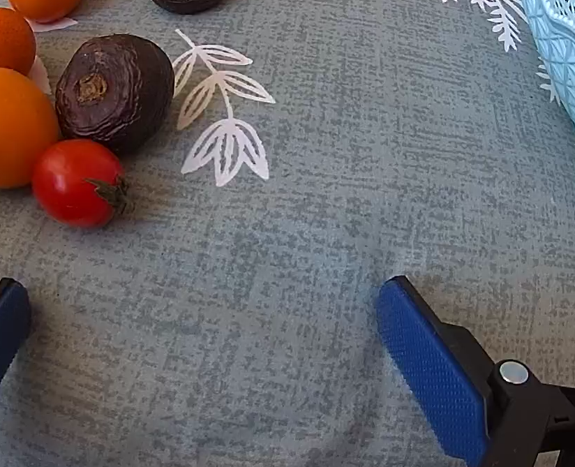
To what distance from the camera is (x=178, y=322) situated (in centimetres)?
10.9

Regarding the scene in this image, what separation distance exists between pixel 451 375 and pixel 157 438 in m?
0.068

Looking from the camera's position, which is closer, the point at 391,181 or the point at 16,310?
the point at 16,310

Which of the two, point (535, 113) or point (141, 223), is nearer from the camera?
point (141, 223)

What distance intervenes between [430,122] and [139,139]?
0.338 feet

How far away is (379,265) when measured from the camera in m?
0.123

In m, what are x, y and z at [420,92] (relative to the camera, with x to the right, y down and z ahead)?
(0.053, -0.052, 0.155)

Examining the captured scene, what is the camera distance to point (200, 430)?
0.097m

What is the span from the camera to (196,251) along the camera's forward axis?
11.8 centimetres

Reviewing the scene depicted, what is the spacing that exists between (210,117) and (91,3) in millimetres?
94

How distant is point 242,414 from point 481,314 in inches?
2.91

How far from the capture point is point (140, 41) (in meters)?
0.118

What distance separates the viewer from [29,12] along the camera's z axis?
143mm

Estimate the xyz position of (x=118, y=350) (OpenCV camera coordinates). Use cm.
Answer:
(-4.2, 3.2, 10.3)

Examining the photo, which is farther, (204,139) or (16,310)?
(204,139)

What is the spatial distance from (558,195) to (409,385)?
0.098 m

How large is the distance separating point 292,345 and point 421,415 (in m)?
0.041

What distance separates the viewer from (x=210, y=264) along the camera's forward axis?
117mm

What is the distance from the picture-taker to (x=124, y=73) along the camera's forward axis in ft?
0.373

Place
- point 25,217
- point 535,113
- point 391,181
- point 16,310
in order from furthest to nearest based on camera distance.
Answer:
point 535,113
point 391,181
point 25,217
point 16,310

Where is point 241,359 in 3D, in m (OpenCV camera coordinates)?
(-0.011, 0.032, 0.106)

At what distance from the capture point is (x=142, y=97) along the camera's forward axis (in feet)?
0.379

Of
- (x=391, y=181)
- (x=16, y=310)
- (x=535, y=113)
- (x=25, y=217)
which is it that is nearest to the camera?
(x=16, y=310)
